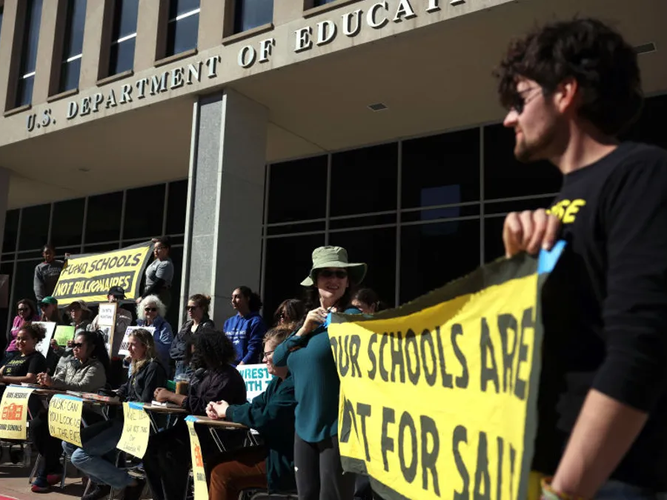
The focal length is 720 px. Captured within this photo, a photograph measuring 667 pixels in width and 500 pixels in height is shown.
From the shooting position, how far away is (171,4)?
12.7m

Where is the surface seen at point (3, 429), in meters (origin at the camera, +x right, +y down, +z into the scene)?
(-3.59, 1.95, 7.58)

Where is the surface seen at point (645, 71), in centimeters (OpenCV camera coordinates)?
(442, -254, 1046)

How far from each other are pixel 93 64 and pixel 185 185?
14.2 feet

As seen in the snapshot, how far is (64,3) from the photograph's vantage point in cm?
1474

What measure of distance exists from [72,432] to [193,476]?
1947 millimetres

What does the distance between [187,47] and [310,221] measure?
173 inches

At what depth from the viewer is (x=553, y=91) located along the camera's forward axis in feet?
5.49

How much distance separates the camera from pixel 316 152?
14.5 meters

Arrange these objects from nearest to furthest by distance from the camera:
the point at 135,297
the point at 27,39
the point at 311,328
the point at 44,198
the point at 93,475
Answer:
the point at 311,328 → the point at 93,475 → the point at 135,297 → the point at 27,39 → the point at 44,198

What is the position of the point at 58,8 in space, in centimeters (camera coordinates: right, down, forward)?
(-574, -504, 1461)

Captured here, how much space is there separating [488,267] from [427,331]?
60 centimetres

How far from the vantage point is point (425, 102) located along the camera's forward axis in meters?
11.6

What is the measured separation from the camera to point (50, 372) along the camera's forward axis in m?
8.98

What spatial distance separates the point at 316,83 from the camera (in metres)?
10.8

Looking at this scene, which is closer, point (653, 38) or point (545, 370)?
point (545, 370)

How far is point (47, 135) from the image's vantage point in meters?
13.7

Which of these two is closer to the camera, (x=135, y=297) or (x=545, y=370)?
(x=545, y=370)

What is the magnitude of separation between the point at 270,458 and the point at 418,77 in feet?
23.4

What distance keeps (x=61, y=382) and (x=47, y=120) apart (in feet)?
24.6

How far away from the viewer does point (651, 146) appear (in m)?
1.52

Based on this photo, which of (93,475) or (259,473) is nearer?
(259,473)

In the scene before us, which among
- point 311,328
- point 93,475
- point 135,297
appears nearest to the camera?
point 311,328
